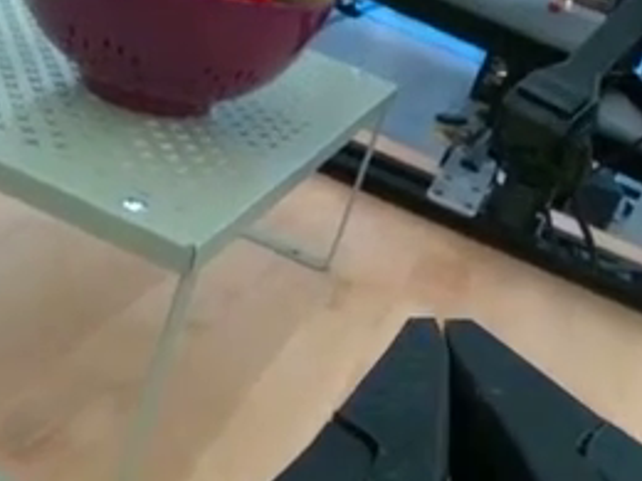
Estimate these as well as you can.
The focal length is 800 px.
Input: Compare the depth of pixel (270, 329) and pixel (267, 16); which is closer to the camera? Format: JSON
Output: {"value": "pixel (267, 16)"}
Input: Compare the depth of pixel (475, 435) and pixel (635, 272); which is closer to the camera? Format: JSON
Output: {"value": "pixel (475, 435)"}
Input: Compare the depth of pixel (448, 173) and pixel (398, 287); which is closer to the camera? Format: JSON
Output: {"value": "pixel (398, 287)"}
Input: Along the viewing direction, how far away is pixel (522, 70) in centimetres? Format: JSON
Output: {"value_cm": 112.2}
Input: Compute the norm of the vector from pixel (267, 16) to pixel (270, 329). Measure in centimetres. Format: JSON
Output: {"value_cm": 24.7}
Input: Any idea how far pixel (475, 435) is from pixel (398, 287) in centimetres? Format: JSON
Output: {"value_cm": 54.5}
